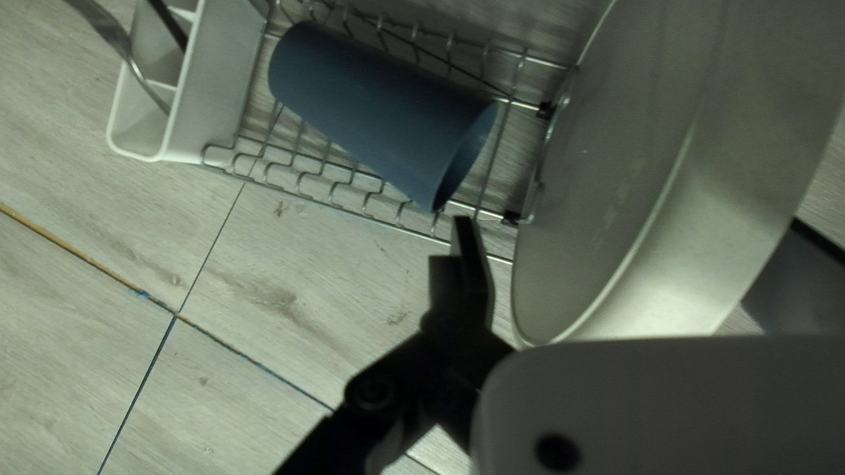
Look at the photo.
- Tell me how long the blue cup is, end to end. (in cm) Tell me briefly.
- Roughly 16.2cm at its longest.
- check: width of the blue cup < 14cm?
- Yes
- how far the white plastic holder seen at 200,78 from the blue cup seen at 409,122
(in cm) Tell me briefly.
- roughly 15.3cm
- How far from the camera would you say the blue cup is (cm)? Tell me briefly.
- Maybe 29.5cm.
